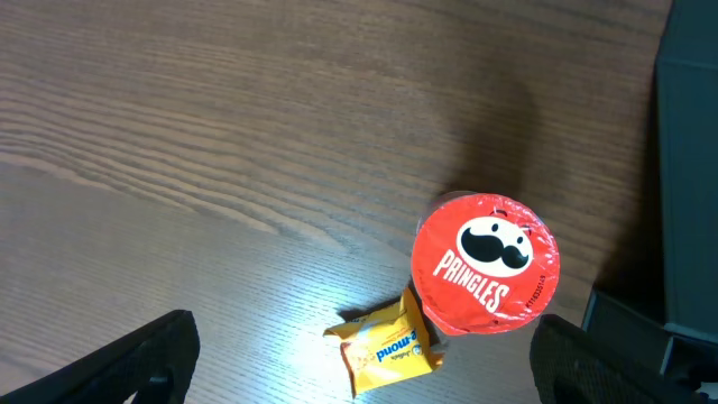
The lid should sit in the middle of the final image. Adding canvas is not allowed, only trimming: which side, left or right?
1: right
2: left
2: left
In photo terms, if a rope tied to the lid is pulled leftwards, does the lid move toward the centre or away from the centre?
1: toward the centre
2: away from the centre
1: toward the centre
